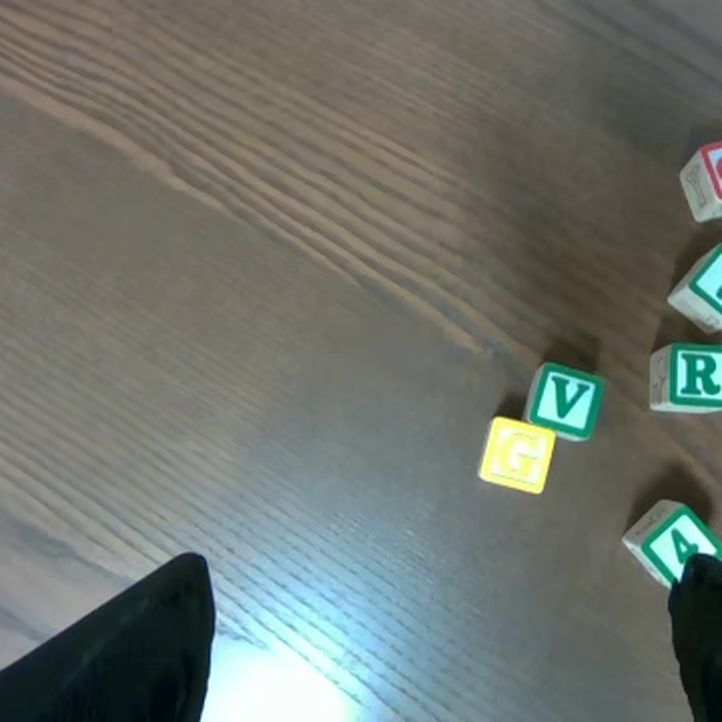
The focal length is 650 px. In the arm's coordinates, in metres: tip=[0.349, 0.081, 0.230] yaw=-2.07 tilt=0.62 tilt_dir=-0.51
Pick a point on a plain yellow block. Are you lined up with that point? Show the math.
Plain yellow block: pixel (520, 442)
Going straight down, the gripper lands at: (429, 505)
Error right in the picture ≈ 0.041 m
Error up in the picture ≈ 0.031 m
Picture right, in the arm's axes = (cos(yaw), sin(yaw)) = (cos(-2.07), sin(-2.07)) = (-0.479, -0.878)
Picture up, in the arm's axes = (-sin(yaw), cos(yaw)) = (0.878, -0.479)
Move = error right × picture right + error up × picture up = 0.041 × (-0.479, -0.878) + 0.031 × (0.878, -0.479) = (0.008, -0.051) m
Target = tip + move = (0.349, 0.081) + (0.008, -0.051) = (0.357, 0.030) m
Distance to move = √(0.008² + (-0.051)²) = 0.052 m
Lined up (within 0.02 m)? 0.052 ≥ 0.02, so no
